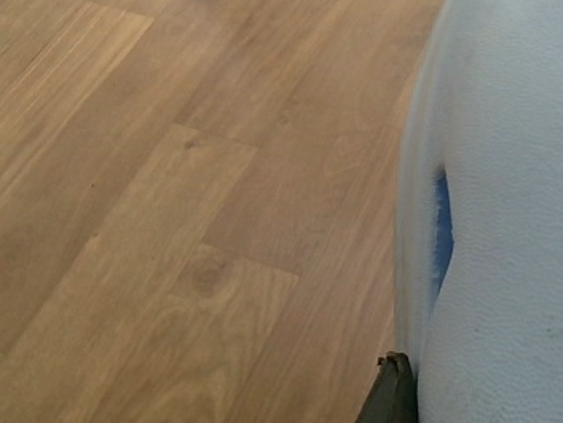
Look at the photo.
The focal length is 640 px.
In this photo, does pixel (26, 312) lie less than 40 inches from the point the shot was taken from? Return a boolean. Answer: True
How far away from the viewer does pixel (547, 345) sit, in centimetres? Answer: 5.9 centimetres.
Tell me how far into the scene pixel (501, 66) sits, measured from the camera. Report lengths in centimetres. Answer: 7.9 centimetres.
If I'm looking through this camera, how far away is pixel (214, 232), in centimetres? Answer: 62.0 centimetres.
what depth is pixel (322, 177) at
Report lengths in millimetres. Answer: 627 millimetres.
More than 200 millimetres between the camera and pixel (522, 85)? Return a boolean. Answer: False
